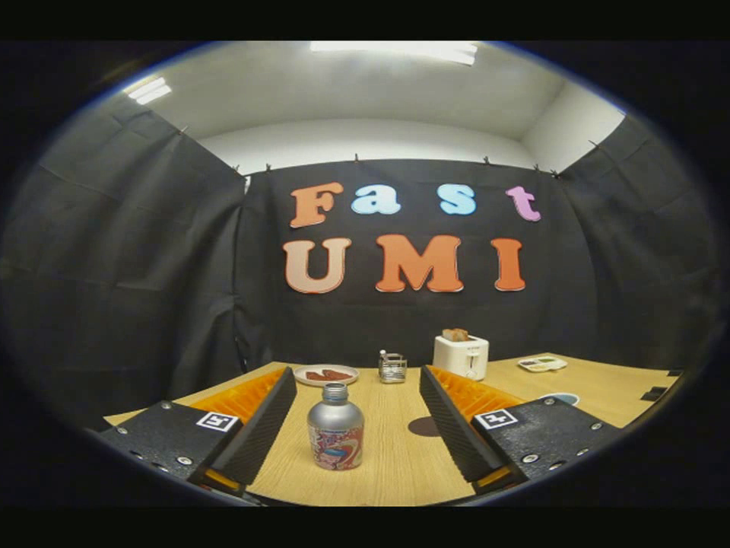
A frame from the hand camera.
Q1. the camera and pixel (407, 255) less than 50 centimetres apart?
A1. No

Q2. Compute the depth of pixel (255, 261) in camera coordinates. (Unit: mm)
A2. It's roughly 1097 millimetres from the lens.

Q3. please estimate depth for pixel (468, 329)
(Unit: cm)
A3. The camera is 96.5 centimetres from pixel (468, 329).

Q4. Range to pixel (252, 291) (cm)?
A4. 107.2 centimetres, roughly.

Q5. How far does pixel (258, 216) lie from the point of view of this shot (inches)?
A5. Around 45.0 inches.

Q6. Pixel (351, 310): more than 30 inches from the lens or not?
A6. Yes

